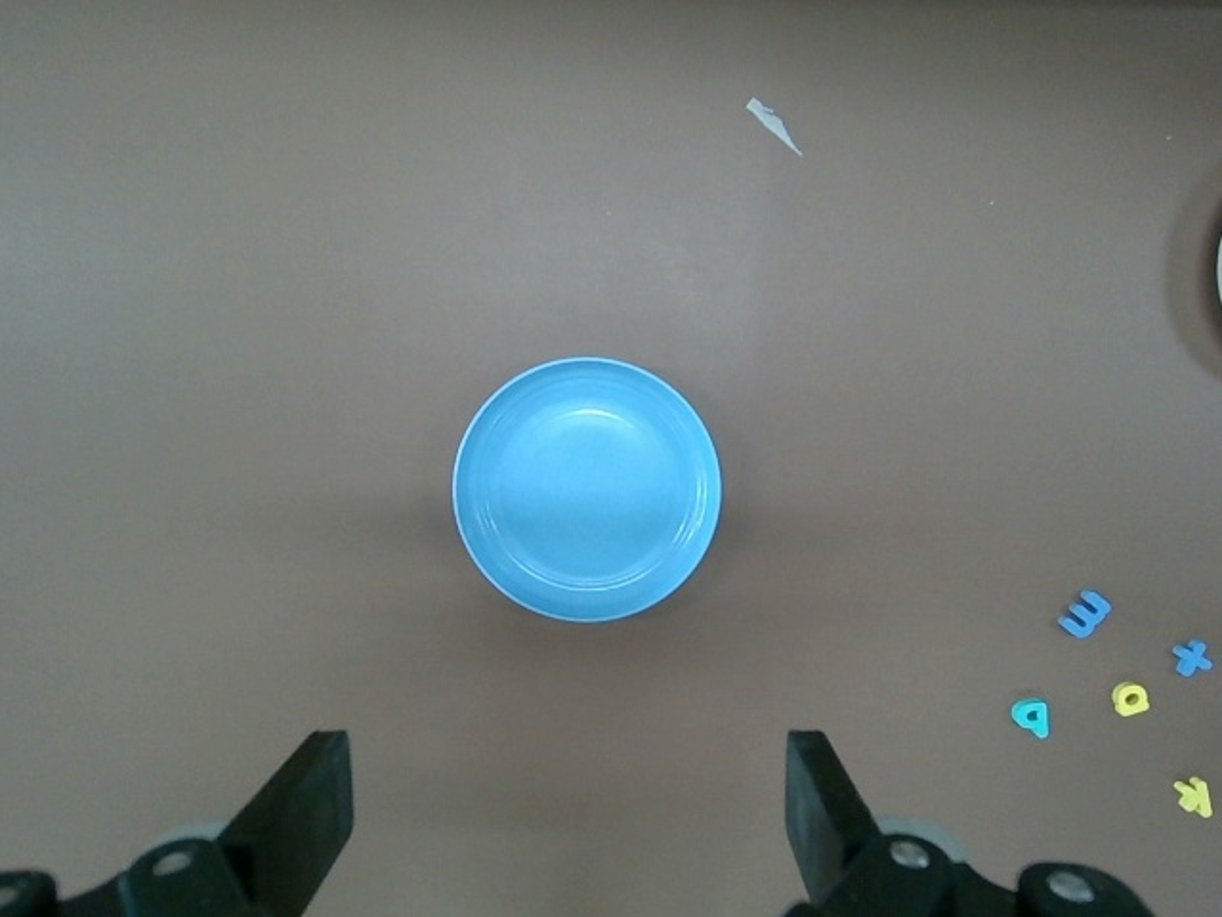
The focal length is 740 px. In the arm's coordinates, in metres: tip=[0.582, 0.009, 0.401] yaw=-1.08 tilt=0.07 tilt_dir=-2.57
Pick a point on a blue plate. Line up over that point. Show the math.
Blue plate: at (587, 488)
Going straight down, the gripper lands at: (600, 466)
Error right in the picture ≈ -0.010 m
Error up in the picture ≈ -0.016 m
Picture right, in the arm's axes = (cos(yaw), sin(yaw)) = (cos(-1.08), sin(-1.08)) = (0.471, -0.882)
Picture up, in the arm's axes = (-sin(yaw), cos(yaw)) = (0.882, 0.471)
Move = error right × picture right + error up × picture up = -0.010 × (0.471, -0.882) + (-0.016) × (0.882, 0.471) = (-0.019, 0.001) m
Goal = tip + move = (0.582, 0.009) + (-0.019, 0.001) = (0.563, 0.010) m
Distance to move = √((-0.019)² + 0.001²) = 0.019 m
Lined up to begin with (within 0.02 m)? 0.019 < 0.02, so yes
